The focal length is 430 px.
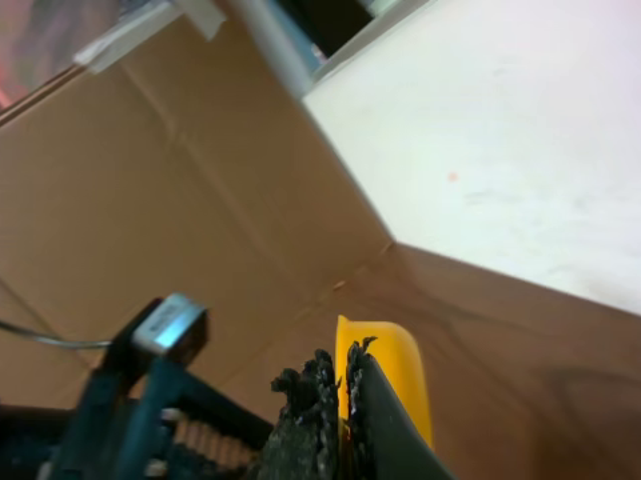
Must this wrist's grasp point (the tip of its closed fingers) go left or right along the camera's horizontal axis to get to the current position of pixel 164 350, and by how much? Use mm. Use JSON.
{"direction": "left", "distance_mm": 85}

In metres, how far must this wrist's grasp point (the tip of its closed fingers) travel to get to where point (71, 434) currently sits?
0.134

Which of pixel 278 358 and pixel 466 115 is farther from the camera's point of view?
pixel 278 358

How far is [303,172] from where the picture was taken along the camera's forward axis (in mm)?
826

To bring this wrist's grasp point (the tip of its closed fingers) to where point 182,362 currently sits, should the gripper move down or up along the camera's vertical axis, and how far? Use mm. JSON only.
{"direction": "down", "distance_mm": 39}

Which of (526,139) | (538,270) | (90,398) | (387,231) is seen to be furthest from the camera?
(387,231)

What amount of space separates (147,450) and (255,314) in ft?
2.242

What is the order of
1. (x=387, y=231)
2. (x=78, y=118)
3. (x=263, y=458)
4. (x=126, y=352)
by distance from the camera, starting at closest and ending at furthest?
(x=263, y=458), (x=126, y=352), (x=78, y=118), (x=387, y=231)

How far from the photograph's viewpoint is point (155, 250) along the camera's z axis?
2.556 feet

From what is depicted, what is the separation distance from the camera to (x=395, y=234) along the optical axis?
0.865m

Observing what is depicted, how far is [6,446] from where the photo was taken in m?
0.186

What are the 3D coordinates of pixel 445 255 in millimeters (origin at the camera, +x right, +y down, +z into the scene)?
(210, 25, 725)

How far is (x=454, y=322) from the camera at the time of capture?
57.2 centimetres

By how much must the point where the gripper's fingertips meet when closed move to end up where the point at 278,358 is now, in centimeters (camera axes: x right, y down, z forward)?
(-7.7, 17.9, 69.3)

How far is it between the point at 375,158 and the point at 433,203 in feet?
0.424

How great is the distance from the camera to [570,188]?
1.243ft

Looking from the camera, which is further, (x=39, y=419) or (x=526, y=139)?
(x=526, y=139)

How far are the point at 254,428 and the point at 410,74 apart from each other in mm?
410

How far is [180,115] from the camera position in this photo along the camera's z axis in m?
0.750

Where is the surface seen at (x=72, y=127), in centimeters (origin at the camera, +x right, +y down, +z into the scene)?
(-40.4, -18.5, 70.9)

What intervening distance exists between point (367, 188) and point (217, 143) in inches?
11.42

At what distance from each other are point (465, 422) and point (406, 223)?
0.405 meters

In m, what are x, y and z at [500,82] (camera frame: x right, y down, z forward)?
(0.155, -0.137, 0.368)

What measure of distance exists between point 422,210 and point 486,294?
171mm

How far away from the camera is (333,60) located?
65.7 cm

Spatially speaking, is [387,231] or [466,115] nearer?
[466,115]

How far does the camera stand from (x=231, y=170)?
789 mm
